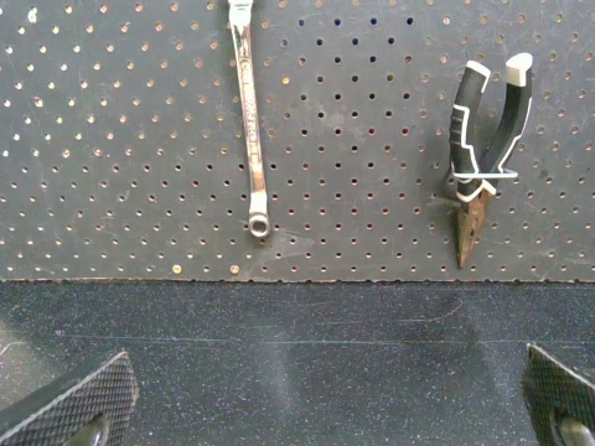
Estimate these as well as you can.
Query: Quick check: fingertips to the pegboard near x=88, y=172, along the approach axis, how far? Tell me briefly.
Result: About 0.235 m along the axis.
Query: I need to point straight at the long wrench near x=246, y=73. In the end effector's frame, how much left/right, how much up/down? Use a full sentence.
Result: The gripper should go 0.069 m to the left and 0.042 m up.
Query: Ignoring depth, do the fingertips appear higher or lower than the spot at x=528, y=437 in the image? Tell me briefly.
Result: The fingertips are higher in the image.
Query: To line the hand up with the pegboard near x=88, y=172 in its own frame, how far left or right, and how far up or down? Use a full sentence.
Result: Move the gripper 0.208 m to the left and 0.037 m down.
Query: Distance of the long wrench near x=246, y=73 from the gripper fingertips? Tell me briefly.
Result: approx 0.249 m
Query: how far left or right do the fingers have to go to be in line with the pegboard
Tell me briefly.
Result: For the pegboard: 0.208 m to the left.
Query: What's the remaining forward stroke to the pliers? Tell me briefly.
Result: Looks like 0.219 m.
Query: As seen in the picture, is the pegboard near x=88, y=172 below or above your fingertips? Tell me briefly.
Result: The pegboard near x=88, y=172 appears above the fingertips in the picture.
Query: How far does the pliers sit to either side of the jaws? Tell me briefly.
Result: Probably 0.103 m to the right.
